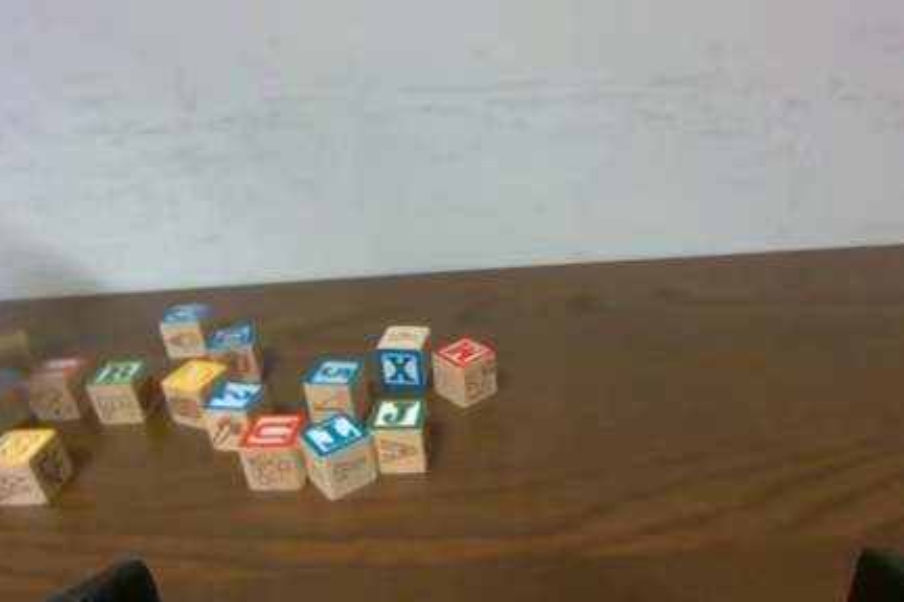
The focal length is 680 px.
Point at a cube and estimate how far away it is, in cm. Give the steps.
Location: (26, 469)
Edges: (6, 432), (44, 502)
Span in pixels = sqrt((44 - 6)^2 + (502 - 432)^2) = 80 px
Physical span: about 4.5 cm
Distance = focal length * physical span / span in pixels = 680 * 4.5 / 80 = 38.2 cm
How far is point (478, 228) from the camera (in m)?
0.601
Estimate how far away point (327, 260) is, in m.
0.612
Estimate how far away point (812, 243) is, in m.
0.622
